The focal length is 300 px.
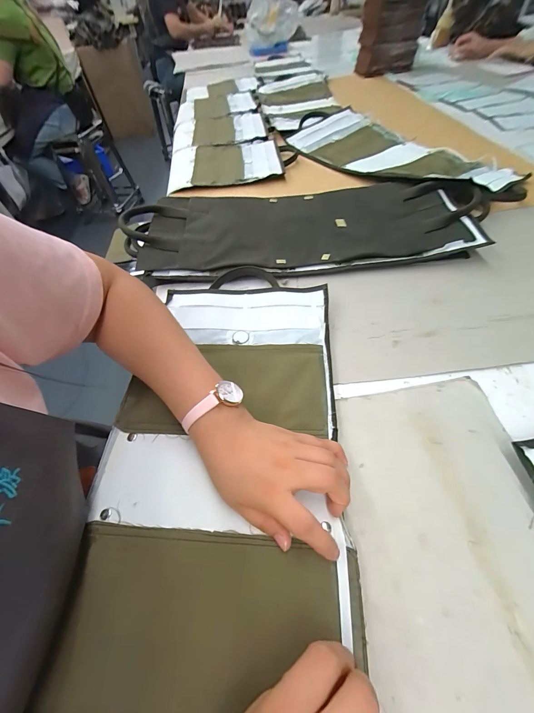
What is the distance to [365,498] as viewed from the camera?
276mm

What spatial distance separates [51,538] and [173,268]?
37.1cm

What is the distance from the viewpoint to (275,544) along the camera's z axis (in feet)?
0.836

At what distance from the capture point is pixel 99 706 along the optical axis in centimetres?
20.0

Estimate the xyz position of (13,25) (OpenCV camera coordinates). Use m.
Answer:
(-1.322, -1.727, 1.552)

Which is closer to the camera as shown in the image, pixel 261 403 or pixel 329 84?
pixel 261 403

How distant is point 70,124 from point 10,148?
443 millimetres

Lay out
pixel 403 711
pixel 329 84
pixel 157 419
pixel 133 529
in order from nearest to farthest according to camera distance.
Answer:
1. pixel 403 711
2. pixel 133 529
3. pixel 157 419
4. pixel 329 84

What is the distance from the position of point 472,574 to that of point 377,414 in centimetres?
14.8

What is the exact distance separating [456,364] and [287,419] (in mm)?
214

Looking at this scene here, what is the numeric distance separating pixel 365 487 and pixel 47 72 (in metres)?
2.579

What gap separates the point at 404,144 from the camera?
0.736 m

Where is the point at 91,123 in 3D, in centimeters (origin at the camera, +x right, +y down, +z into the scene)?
(-122.1, -162.3, 206.9)

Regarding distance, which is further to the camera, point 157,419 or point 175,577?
point 157,419

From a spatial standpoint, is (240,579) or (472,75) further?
(472,75)

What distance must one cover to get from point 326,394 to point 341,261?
0.783 feet

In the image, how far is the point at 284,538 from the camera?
24.6cm

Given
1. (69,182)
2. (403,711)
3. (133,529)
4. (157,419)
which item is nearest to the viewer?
(403,711)

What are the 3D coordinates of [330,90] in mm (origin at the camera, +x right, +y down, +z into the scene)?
(221, -928, 1038)

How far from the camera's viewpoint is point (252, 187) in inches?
25.90

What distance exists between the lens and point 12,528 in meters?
0.181

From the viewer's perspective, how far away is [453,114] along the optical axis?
929 millimetres

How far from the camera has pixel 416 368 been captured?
1.174 feet
